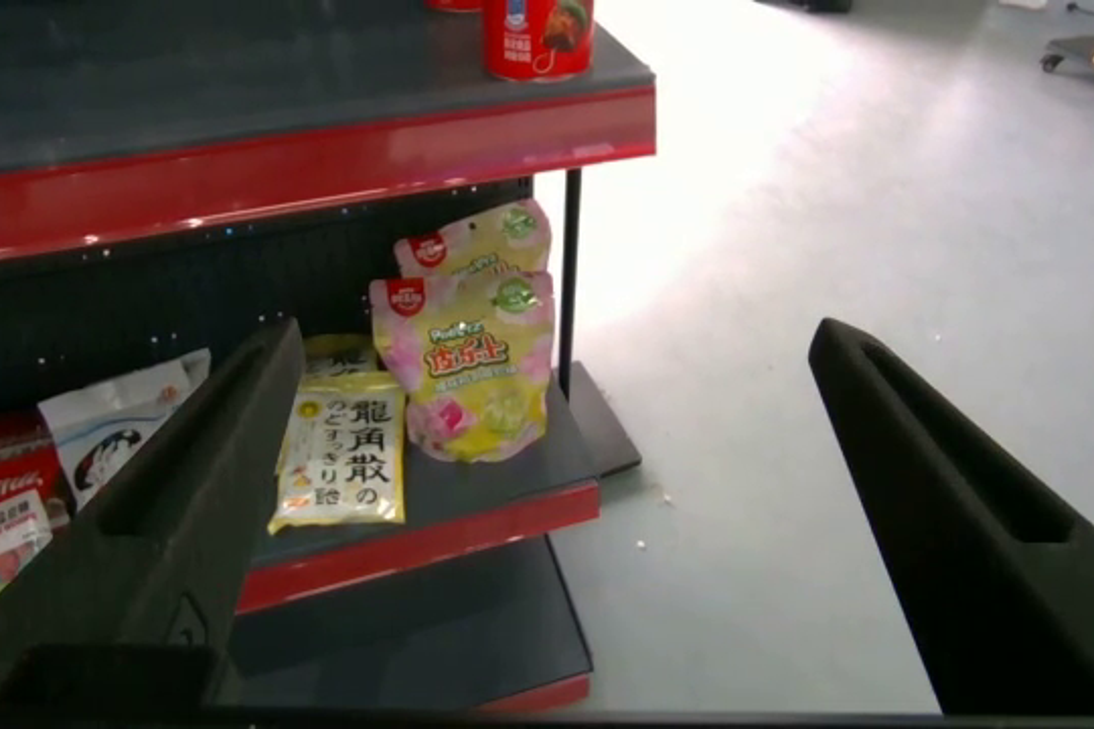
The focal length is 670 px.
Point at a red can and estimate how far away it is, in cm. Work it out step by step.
Pixel: (535, 31)
Edges: (483, 40), (590, 40)
Size in the image = 590 - 483 = 107 px
Actual size ≈ 6.2 cm
Depth = focal length * actual size / size in the image = 670 * 6.2 / 107 = 38.8 cm
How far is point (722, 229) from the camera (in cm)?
202.0
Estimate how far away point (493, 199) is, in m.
0.79
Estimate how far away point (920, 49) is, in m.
2.90
